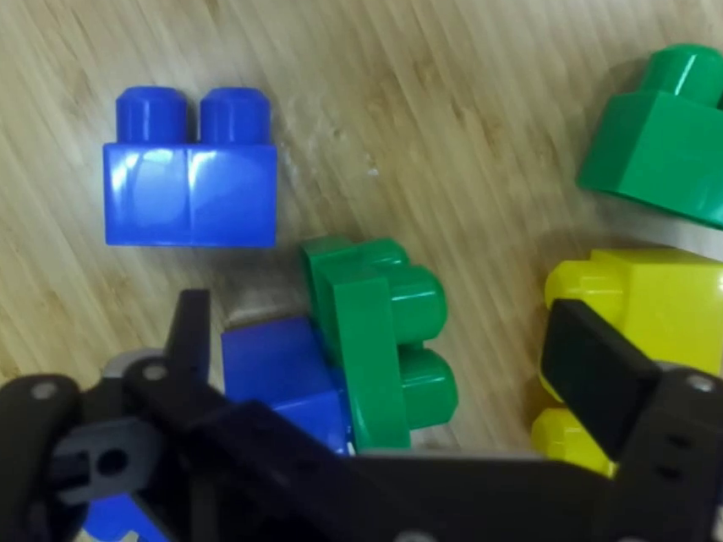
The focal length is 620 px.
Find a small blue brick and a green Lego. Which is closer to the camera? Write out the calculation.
Small blue brick: pixel (190, 195), depth: about 21.9 cm
Green Lego: pixel (376, 347), depth: about 19.8 cm
Compare the depths: 19.8 < 21.9
Closer to the camera: green Lego
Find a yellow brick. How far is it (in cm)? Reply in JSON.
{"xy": [681, 305], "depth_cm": 23.0}
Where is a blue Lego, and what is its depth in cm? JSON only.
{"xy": [271, 357], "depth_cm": 22.9}
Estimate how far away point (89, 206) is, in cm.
26.1
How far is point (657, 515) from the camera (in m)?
0.07
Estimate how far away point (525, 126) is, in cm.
25.1
